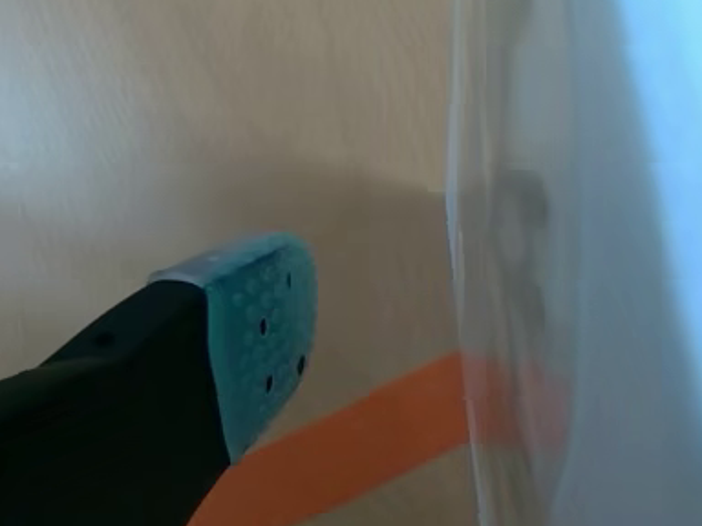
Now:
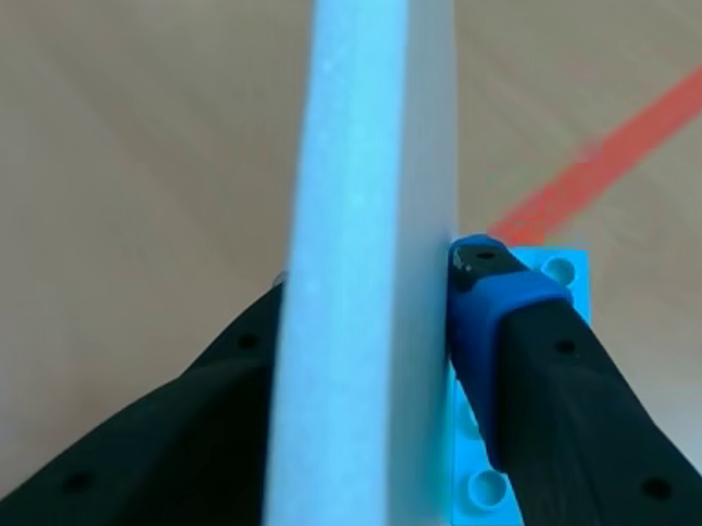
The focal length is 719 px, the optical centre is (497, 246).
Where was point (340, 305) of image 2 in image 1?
moved
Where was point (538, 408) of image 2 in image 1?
on the gripper
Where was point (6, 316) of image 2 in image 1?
[278, 79]
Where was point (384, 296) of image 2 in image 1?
moved
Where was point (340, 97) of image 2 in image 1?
moved
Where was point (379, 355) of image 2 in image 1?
moved
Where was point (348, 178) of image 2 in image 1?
moved
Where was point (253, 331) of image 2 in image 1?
on the gripper
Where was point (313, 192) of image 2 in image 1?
moved
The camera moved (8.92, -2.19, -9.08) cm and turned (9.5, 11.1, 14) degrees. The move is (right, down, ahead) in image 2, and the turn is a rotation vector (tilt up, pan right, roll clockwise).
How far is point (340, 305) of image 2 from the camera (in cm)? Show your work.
Match in image 1: it moved, so can't triangulate
Estimated depth ≈ 6.5 cm
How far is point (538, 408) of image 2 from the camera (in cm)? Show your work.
Match in image 1: it moves with the camera, so can't triangulate
Estimated depth ≈ 8.8 cm
